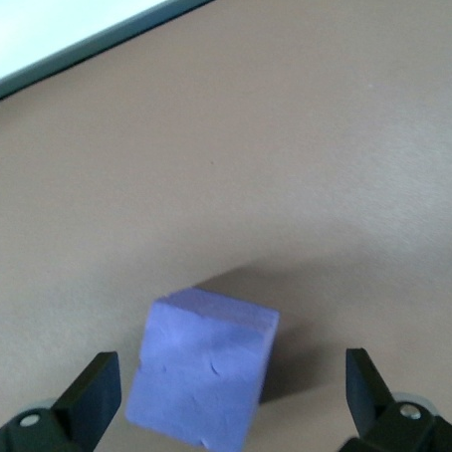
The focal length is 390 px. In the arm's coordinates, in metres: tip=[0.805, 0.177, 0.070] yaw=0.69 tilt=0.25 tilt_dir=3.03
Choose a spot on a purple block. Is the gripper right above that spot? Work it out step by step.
Purple block: pixel (207, 342)
Going straight down, the gripper lands at: (242, 343)
Offset right in the picture ≈ -0.018 m
Offset up in the picture ≈ -0.001 m
Picture right, in the arm's axes = (cos(yaw), sin(yaw)) = (cos(0.69), sin(0.69)) = (0.771, 0.637)
Picture up, in the arm's axes = (-sin(yaw), cos(yaw)) = (-0.637, 0.771)
Move = offset right · picture right + offset up · picture up = -0.018 · (0.771, 0.637) + (-0.001) · (-0.637, 0.771) = (-0.013, -0.012) m
Goal = tip + move = (0.805, 0.177) + (-0.013, -0.012) = (0.792, 0.165) m
Distance to move = √((-0.013)² + (-0.012)²) = 0.018 m
Lined up (within 0.02 m)? 0.018 < 0.02, so yes
